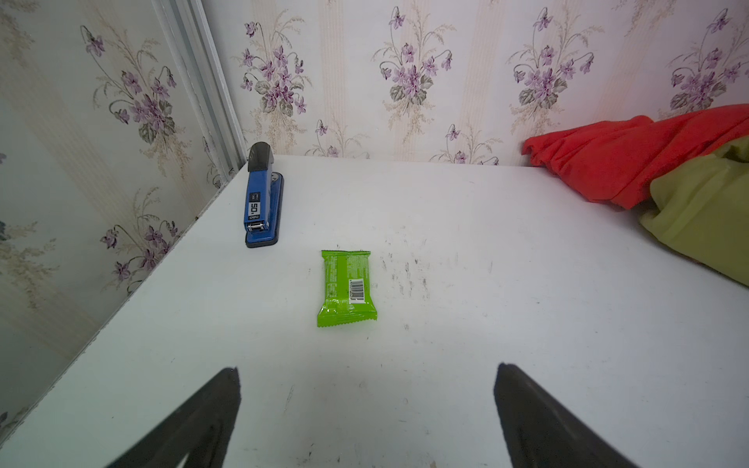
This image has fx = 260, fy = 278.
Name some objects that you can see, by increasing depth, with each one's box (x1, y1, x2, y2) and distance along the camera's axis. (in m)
1. green snack packet: [317, 250, 377, 327], 0.243 m
2. blue stapler: [244, 142, 284, 248], 0.317 m
3. red cloth: [522, 105, 749, 209], 0.344 m

